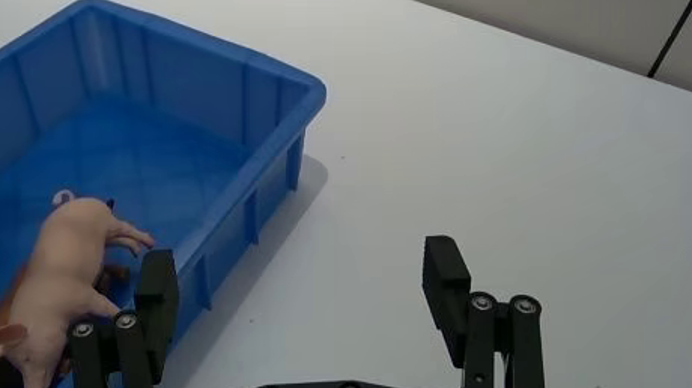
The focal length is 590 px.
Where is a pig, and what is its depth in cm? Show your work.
Position in the image: (56, 292)
Opposite edges: (23, 375), (112, 204)
Size in the image = √((112 − 23)² + (375 − 204)²) = 193 px
Real size ≈ 8.4 cm
Distance = focal length × real size / size in the image = 590 × 8.4 / 193 = 25.7 cm
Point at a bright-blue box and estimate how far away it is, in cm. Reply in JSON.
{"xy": [121, 104], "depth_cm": 41.3}
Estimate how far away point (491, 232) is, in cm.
35.3
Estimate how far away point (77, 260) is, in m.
0.260
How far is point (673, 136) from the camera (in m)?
0.425
